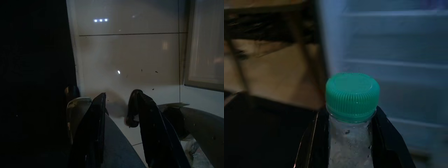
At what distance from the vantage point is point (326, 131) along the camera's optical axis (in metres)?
0.078

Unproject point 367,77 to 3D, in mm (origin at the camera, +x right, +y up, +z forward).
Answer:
(18, 3, 83)

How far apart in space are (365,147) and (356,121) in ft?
0.071

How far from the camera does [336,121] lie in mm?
76

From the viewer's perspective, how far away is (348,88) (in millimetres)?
72

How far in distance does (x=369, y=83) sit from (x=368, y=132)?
2.8 cm

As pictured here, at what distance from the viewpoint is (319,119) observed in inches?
3.16

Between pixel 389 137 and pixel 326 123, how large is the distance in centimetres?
3.3

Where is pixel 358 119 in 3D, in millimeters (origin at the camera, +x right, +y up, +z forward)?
(11, -20, 72)

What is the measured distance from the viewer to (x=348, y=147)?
0.081m

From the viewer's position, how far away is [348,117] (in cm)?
7.1

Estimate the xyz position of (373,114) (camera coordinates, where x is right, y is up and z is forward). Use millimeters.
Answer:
(20, -18, 76)

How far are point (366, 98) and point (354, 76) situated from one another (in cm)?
1.8

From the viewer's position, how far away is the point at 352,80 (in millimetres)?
78

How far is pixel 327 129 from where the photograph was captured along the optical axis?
0.079m

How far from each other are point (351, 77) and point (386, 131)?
33 mm

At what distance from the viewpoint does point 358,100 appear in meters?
0.067
